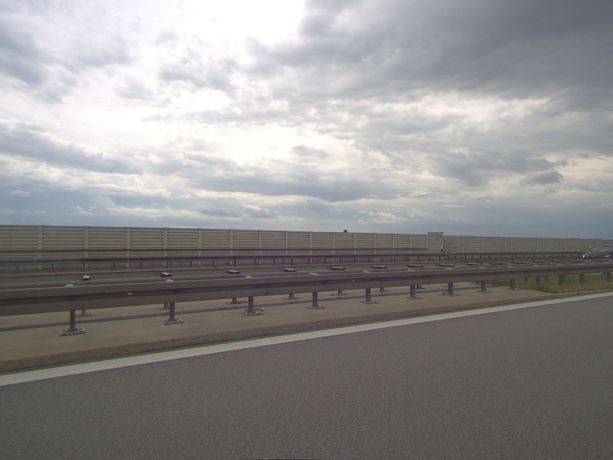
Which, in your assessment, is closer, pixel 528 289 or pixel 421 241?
pixel 528 289

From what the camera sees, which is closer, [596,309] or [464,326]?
[464,326]

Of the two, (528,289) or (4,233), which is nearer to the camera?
(528,289)

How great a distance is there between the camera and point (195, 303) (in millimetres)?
6798

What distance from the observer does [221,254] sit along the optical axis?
21667mm

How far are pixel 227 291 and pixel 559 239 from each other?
52341mm

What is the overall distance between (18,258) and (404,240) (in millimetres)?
26125

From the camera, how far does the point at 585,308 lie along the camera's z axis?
8083 mm

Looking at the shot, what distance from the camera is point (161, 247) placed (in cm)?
2097

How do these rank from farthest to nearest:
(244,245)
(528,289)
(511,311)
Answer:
(244,245)
(528,289)
(511,311)

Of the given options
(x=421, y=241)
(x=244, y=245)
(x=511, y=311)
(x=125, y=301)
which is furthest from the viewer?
(x=421, y=241)

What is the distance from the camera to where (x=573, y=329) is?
6315mm

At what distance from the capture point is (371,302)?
24.2 ft

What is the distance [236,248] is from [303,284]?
1753 cm

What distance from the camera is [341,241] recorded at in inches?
1114

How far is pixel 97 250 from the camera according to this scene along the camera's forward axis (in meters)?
19.2

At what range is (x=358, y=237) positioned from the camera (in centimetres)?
2910

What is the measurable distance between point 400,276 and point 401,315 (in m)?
1.28

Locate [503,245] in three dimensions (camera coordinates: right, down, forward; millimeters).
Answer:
(20777, 1544, 41061)

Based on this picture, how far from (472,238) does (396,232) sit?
1130 centimetres

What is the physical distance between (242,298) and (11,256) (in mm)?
14812

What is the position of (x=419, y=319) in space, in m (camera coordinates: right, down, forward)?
(1.89, 1.45, 6.47)

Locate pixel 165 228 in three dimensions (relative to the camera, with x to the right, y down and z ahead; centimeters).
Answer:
(-807, -10, 2111)
